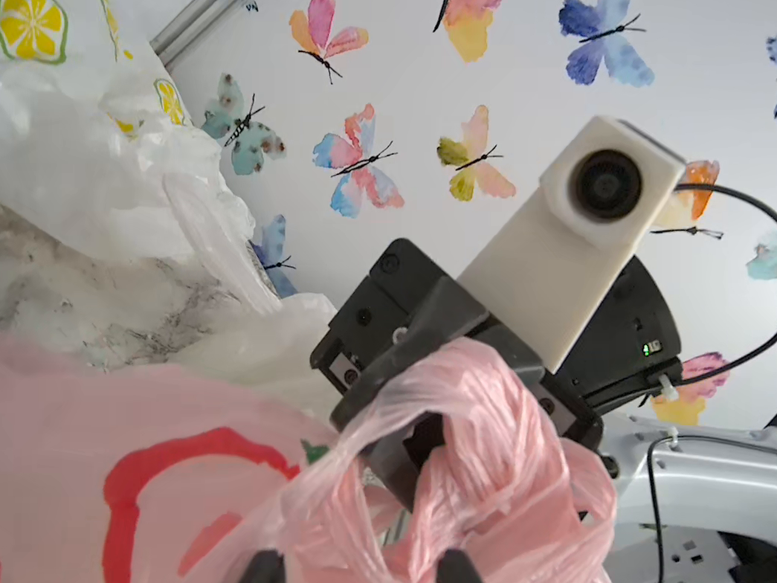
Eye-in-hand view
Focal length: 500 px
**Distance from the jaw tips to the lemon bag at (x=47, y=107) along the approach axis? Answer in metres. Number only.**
0.320

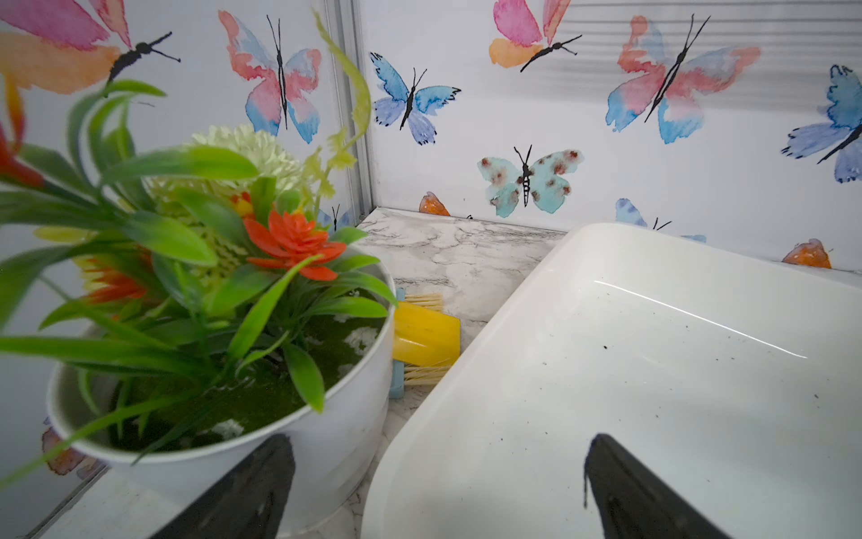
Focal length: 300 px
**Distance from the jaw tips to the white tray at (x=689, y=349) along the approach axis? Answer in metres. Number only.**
0.148

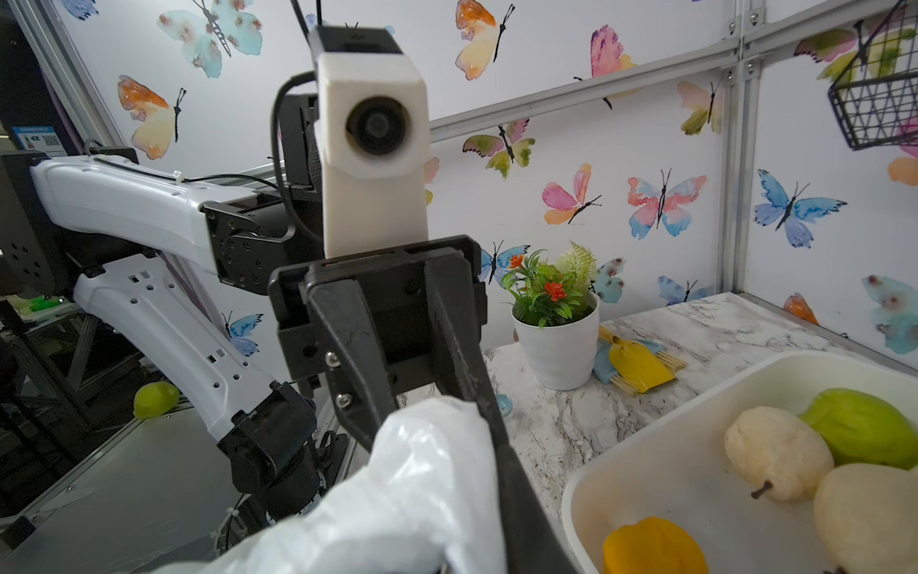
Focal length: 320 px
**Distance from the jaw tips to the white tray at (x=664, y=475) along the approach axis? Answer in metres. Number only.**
0.142

